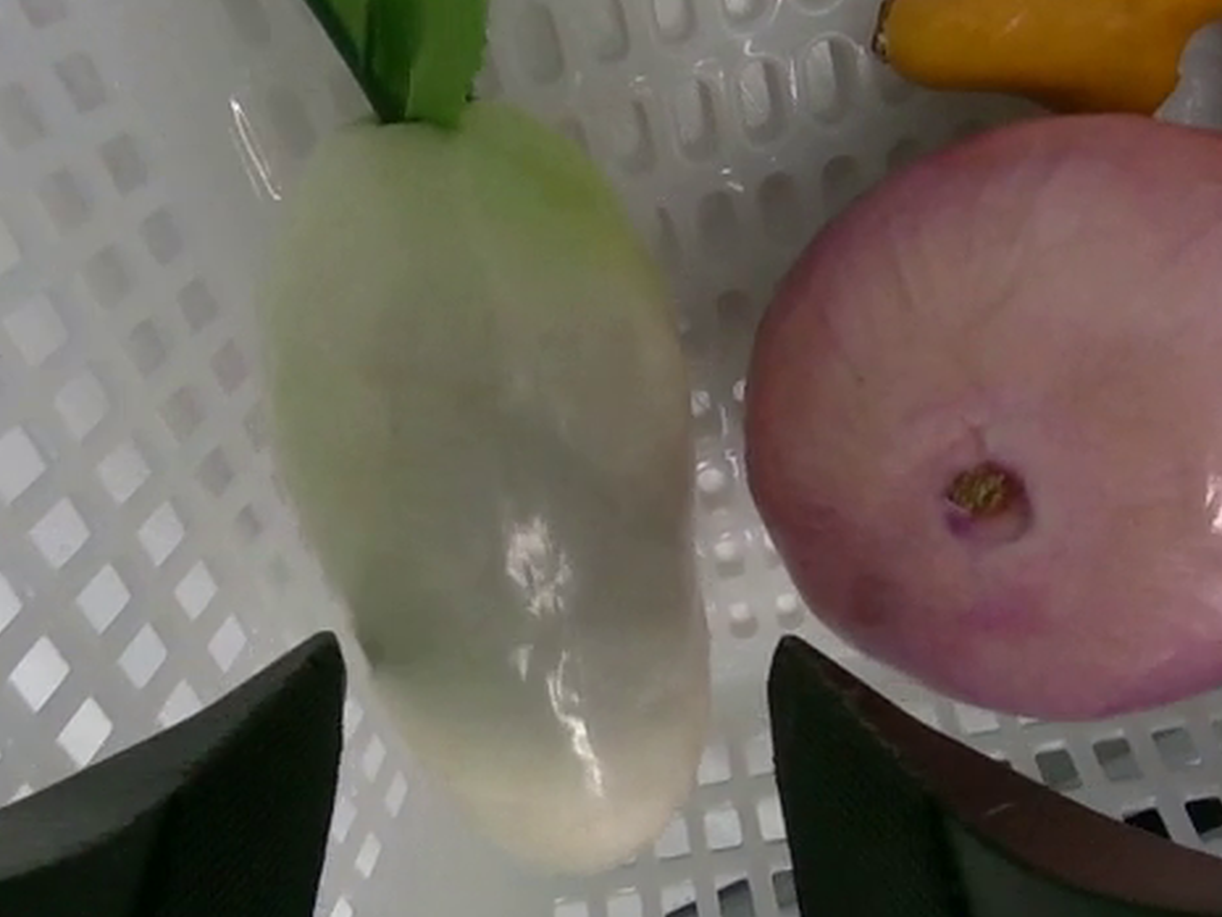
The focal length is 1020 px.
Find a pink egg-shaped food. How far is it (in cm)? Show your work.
Pixel: (1065, 379)
Endpoints: (1065, 119), (1065, 718)
Span in pixels = 718 - 119 = 599 px
Actual span ≈ 8.4 cm
Depth = focal length · actual span / span in pixels = 1020 · 8.4 / 599 = 14.3 cm
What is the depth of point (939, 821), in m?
0.087
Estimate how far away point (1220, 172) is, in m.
0.126
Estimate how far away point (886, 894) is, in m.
0.100
